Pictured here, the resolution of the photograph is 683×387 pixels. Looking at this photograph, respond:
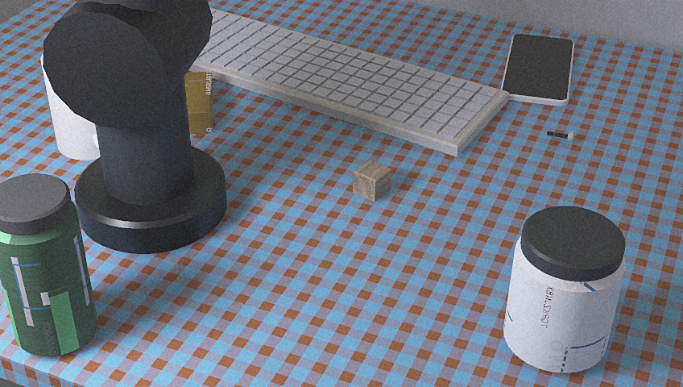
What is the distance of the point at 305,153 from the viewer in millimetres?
968

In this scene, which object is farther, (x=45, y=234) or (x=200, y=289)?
(x=200, y=289)

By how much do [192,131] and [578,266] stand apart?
47.1 centimetres

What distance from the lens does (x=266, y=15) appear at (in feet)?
4.021

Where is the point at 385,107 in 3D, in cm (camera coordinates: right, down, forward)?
(4.6, -9.0, 100.9)

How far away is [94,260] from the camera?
0.830 metres

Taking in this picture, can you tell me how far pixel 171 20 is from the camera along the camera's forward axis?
2.473ft

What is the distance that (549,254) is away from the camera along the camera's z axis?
67.4 centimetres

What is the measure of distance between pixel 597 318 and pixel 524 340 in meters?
0.057

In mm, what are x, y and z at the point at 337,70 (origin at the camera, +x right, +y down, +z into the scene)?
(-5, -137, 1074)

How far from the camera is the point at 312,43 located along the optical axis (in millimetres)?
1126

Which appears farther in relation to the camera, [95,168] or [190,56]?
[95,168]

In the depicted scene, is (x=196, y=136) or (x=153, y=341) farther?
(x=196, y=136)

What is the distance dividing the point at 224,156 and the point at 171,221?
0.157 m

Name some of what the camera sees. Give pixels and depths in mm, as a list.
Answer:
- bolt (563,135): 987 mm
- phone (539,69): 1097 mm

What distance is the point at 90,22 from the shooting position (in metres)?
0.720

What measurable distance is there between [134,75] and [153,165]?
102 mm

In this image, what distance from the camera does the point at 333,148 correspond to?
97.5 cm
